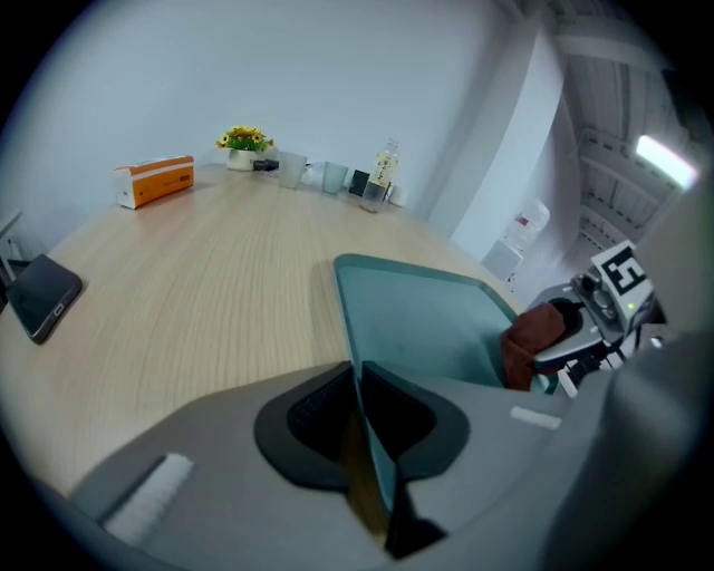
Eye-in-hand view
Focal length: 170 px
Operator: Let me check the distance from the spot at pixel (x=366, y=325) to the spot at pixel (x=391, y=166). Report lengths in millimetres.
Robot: 443 mm.
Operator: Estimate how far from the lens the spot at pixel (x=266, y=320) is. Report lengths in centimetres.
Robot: 11.7 cm.
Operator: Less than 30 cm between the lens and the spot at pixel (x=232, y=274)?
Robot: Yes.
